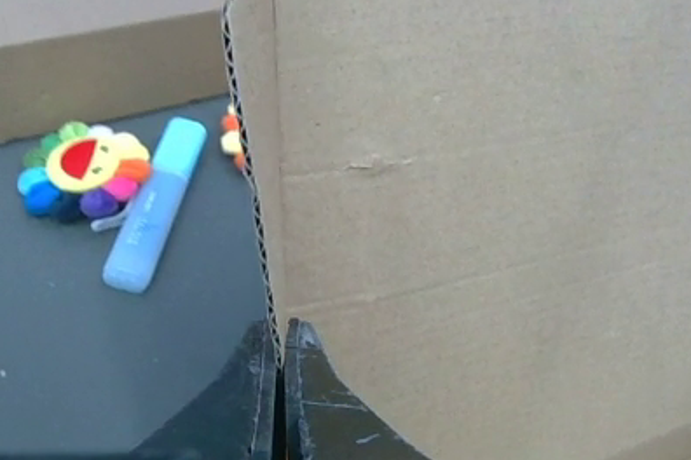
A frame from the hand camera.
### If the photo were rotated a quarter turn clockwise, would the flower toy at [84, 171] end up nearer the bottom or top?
top

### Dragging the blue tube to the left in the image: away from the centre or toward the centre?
away from the centre

